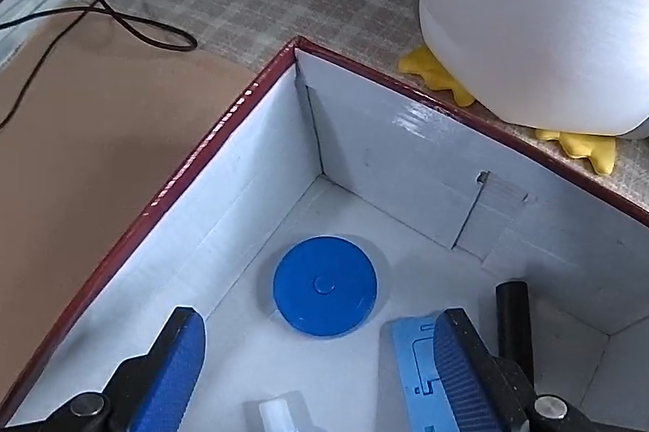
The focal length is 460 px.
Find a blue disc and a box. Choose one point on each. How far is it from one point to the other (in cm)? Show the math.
Blue disc: at (325, 283), depth ≈ 21.3 cm
Box: at (329, 147), depth ≈ 22.3 cm
Gap across the image ≈ 6.6 cm
Depth gap = 22.3 - 21.3 = 1.0 cm
Distance = sqrt(gap across the image^2 + depth gap^2) = sqrt(6.6^2 + 1.0^2) = 6.7 cm
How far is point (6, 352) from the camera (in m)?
0.22
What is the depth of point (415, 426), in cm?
17.4
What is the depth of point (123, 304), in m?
0.15
